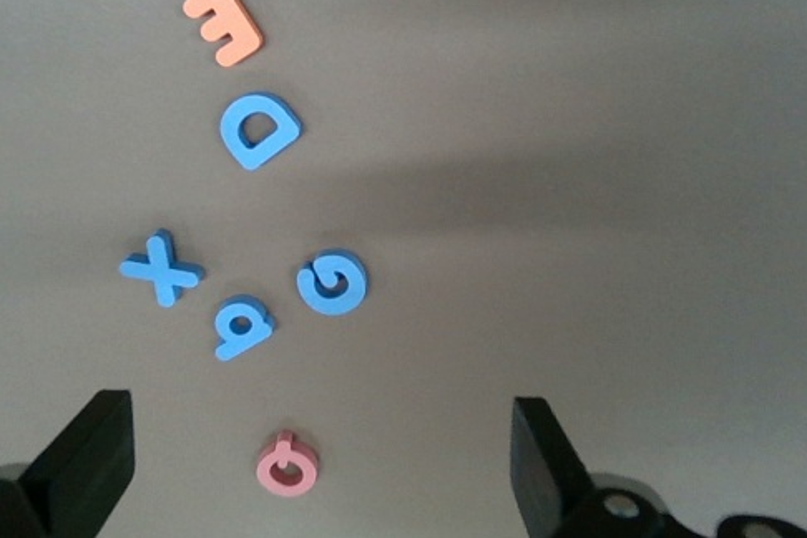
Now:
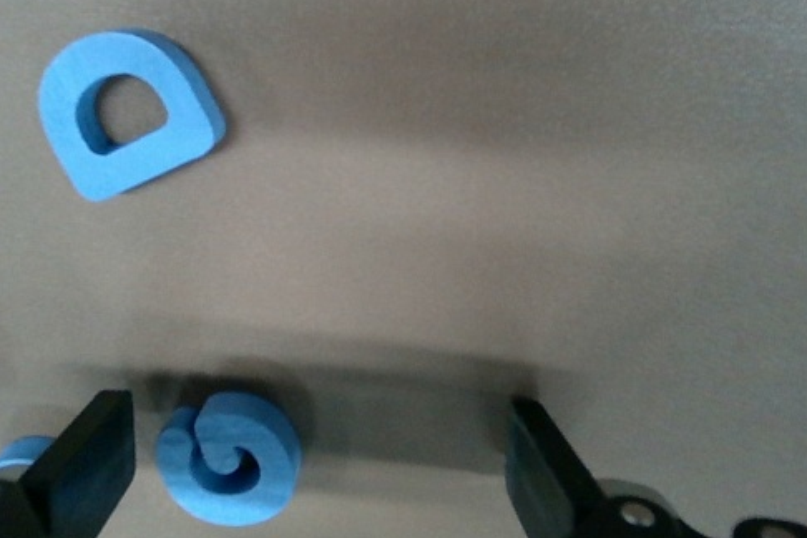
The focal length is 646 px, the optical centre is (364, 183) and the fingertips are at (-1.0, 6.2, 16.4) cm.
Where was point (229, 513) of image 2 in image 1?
[338, 306]
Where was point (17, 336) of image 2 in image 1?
[220, 246]
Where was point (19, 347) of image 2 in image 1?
[222, 252]
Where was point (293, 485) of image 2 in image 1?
[365, 285]
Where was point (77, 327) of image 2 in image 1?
[249, 234]
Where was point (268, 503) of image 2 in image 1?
[355, 297]
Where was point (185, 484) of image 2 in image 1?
[314, 297]
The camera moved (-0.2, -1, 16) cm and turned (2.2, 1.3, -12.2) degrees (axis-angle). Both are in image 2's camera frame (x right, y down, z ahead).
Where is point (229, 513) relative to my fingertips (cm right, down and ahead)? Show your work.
Match in image 1: (338, 306)
Lens distortion: small
Corrected for the turn = (338, 306) rotated by (-2.2, -1.3, 12.2) degrees = (295, 322)
Disparity in y = 322 - 513 = -191 px
Pixels from centre = 322 - 183 = 139 px
Depth = (focal length · move down - pixels from centre · move ahead) / disparity = (646 · (-1) - 139 · 16) / (-191) = (-646 - 2224) / (-191) = -2870 / (-191) = 15.0 cm
Right of the camera = (x - centre x) · depth / focal length = (229 - 364) · 15.0 / 646 = -3.1 cm
Down from the camera = (y - centre y) · depth / focal length = (513 - 183) · 15.0 / 646 = 7.7 cm
Offset = (right, down, depth) - fingertips = (-3.1, 7.7, 15.0) - (-1.0, 6.2, 16.4) = (-2.1, 1.5, -1.4) cm
Between the fingers? maybe
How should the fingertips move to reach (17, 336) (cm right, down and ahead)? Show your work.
Match in image 1: (220, 246)
Lens distortion: small
Corrected for the turn = (220, 246) rotated by (-2.2, -1.3, 12.2) degrees = (191, 238)
Disparity in x = 191 - 17 = 174 px
Pixels from centre = 191 - 364 = -173 px
Depth = (focal length · move right - pixels from centre · move ahead) / disparity = (646 · (-0.2) - (-173) · 16) / 174 = (-129.2 - (-2768)) / 174 = 2638.8 / 174 = 15.2 cm
Right of the camera = (x - centre x) · depth / focal length = (17 - 364) · 15.2 / 646 = -8.2 cm
Down from the camera = (y - centre y) · depth / focal length = (336 - 183) · 15.2 / 646 = 3.6 cm
Offset = (right, down, depth) - fingertips = (-8.2, 3.6, 15.2) - (-1.0, 6.2, 16.4) = (-7.2, -2.6, -1.2) cm
Between the fingers? no
